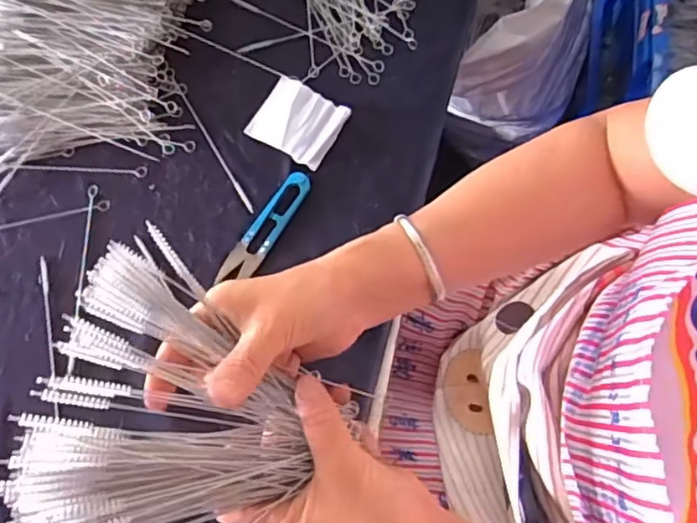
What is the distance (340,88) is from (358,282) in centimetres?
26.6

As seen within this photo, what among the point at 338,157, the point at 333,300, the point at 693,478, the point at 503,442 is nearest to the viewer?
the point at 693,478

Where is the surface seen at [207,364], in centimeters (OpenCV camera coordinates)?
(-7.8, 5.7, 33.8)

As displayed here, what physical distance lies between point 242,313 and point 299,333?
3.6cm

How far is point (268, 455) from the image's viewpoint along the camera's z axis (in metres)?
0.340

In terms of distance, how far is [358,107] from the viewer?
1.811 feet

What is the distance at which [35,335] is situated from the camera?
52.3 cm

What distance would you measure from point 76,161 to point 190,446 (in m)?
0.353

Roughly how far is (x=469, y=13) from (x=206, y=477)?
0.458m

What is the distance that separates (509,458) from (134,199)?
1.273 ft

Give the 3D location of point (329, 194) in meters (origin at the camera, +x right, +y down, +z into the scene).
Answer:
(-0.016, -0.058, 0.532)

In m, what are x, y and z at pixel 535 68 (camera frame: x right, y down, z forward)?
(0.240, -0.247, 0.789)

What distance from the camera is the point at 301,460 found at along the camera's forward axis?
349 mm

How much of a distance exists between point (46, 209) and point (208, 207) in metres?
0.155

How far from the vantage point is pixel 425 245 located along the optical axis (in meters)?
0.373

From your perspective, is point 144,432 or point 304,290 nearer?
point 144,432

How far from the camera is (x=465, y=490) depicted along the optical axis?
1.675 feet

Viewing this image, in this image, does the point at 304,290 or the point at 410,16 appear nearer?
the point at 304,290

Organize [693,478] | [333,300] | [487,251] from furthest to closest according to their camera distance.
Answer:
[487,251] > [333,300] > [693,478]

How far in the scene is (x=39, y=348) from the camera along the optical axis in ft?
1.699

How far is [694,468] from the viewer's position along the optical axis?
0.291 meters

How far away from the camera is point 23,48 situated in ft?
1.820

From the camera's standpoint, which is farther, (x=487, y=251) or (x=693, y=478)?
(x=487, y=251)
